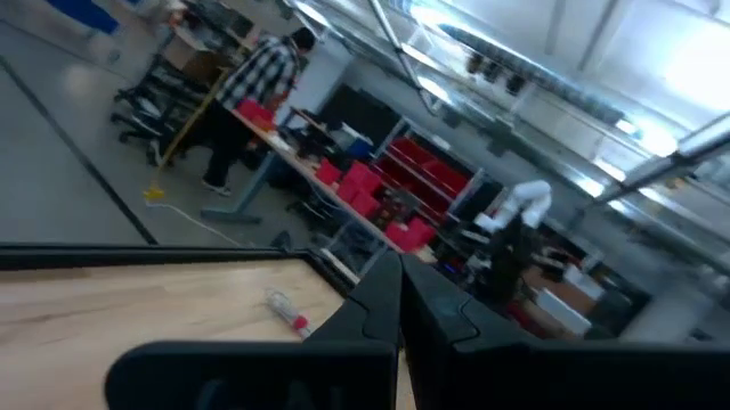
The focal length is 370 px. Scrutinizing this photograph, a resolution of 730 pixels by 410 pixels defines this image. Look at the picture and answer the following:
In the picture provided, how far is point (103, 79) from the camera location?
399.2 centimetres

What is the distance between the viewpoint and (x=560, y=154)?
414.1 cm

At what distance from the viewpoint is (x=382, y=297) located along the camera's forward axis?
0.246 feet

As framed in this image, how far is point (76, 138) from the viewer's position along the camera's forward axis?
100.07 inches

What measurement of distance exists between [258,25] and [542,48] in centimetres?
331.8

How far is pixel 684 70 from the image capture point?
263.1 cm

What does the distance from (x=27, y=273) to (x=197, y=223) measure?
2472 mm

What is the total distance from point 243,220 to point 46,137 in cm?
143.5

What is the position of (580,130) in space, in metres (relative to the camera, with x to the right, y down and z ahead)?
(2.279, -0.835, 3.928)

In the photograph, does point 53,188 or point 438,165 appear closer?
point 53,188

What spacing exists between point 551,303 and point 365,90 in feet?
11.841

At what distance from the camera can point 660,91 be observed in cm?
291.5

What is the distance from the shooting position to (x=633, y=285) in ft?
13.281

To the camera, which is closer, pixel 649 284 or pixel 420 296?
pixel 420 296

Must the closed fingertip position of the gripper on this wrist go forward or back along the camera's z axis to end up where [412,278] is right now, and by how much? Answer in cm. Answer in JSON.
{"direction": "back", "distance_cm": 2.4}

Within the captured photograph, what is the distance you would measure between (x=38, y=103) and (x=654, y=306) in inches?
235.07

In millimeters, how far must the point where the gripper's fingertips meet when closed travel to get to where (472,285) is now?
671

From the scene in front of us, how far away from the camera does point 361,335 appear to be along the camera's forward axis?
2.37 inches

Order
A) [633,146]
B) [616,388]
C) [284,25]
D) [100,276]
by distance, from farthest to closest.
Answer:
[284,25]
[633,146]
[100,276]
[616,388]

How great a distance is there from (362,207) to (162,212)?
1341 millimetres

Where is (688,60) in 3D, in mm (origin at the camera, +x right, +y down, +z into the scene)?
(2248, -1033, 2559)

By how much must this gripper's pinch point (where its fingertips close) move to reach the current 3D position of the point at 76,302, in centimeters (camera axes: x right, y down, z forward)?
(-30.4, 7.6, 26.0)

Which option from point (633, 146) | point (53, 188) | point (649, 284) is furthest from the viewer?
point (649, 284)

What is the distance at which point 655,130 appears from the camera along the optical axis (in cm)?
306.3

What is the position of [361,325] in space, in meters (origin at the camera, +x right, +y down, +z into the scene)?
(-0.001, 0.020, 0.064)

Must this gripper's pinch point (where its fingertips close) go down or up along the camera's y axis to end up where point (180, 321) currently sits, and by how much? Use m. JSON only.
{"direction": "down", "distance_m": 0.118}

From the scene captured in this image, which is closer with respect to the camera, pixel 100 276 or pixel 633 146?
pixel 100 276
